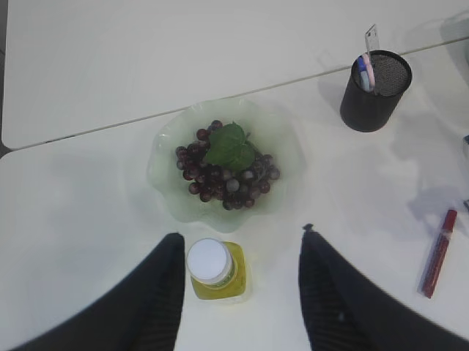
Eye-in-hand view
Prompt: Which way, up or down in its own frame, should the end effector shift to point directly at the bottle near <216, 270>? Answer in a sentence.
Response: For pointing at the bottle near <216, 270>, the required vertical shift in the tool frame is down.

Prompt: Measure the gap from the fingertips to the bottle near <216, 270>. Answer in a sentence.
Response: The gap between the jaw tips and the bottle near <216, 270> is about 21.9 cm.

